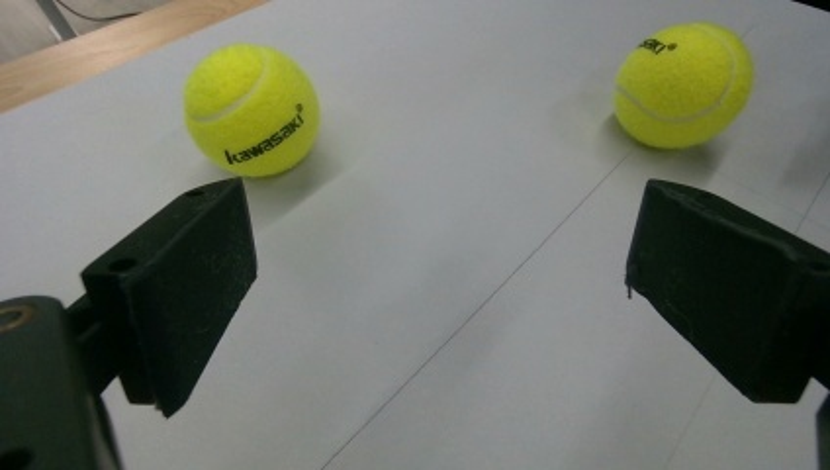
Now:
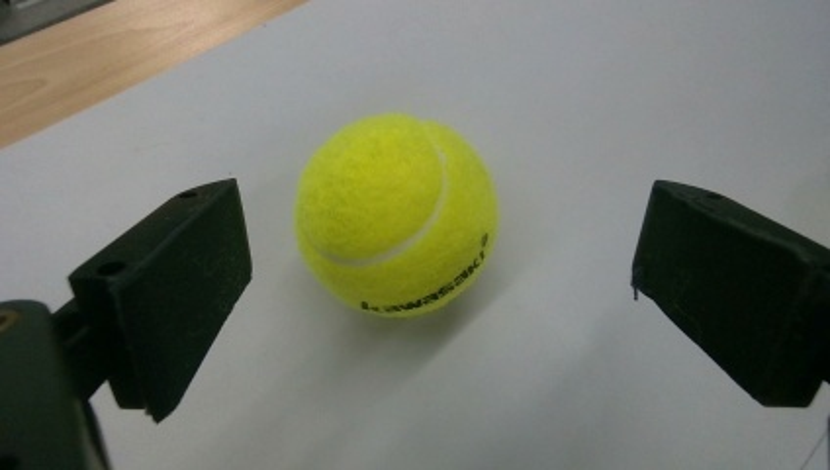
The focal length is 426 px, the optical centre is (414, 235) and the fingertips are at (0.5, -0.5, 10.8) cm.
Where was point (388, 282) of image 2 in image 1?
[234, 127]
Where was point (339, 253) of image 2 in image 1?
[203, 113]
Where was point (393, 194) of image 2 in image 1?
[232, 72]
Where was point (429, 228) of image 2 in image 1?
[255, 91]
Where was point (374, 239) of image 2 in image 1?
[221, 98]
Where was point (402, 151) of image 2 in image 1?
[239, 53]
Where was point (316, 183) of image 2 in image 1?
[191, 78]
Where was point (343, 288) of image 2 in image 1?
[209, 138]
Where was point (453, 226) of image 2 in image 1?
[271, 91]
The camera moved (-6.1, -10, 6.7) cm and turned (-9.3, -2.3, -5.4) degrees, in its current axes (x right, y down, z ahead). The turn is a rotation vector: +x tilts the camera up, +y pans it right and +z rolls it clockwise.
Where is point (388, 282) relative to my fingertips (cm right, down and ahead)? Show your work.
Same point in image 1: (234, 127)
Lens distortion: small
Corrected for the turn = (234, 127) rotated by (9.3, 2.3, 5.4) degrees = (258, 35)
Disparity in y = 35 - 282 = -247 px
Pixels from centre = 35 - 235 = -200 px
Depth = (focal length * move down - pixels from centre * move ahead) / disparity = (426 * (-10) - (-200) * 6.7) / (-247) = (-4260 - (-1340)) / (-247) = -2920 / (-247) = 11.8 cm
Right of the camera = (x - centre x) * depth / focal length = (388 - 414) * 11.8 / 426 = -0.7 cm
Down from the camera = (y - centre y) * depth / focal length = (282 - 235) * 11.8 / 426 = 1.3 cm
From the fingertips = (right, down, depth) - fingertips = (-0.7, 1.3, 11.8) - (0.5, -0.5, 10.8) = (-1.2, 1.8, 1.0) cm
Would closing now pinch that exact spot? no
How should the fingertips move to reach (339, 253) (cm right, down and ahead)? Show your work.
Same point in image 1: (203, 113)
Lens distortion: small
Corrected for the turn = (203, 113) rotated by (9.3, 2.3, 5.4) degrees = (227, 17)
Disparity in y = 17 - 253 = -236 px
Pixels from centre = 17 - 235 = -218 px
Depth = (focal length * move down - pixels from centre * move ahead) / disparity = (426 * (-10) - (-218) * 6.7) / (-236) = (-4260 - (-1460.6)) / (-236) = -2799.4 / (-236) = 11.9 cm
Right of the camera = (x - centre x) * depth / focal length = (339 - 414) * 11.9 / 426 = -2.1 cm
Down from the camera = (y - centre y) * depth / focal length = (253 - 235) * 11.9 / 426 = 0.5 cm
From the fingertips = (right, down, depth) - fingertips = (-2.1, 0.5, 11.9) - (0.5, -0.5, 10.8) = (-2.6, 1.0, 1.1) cm
Would closing now pinch that exact spot? maybe
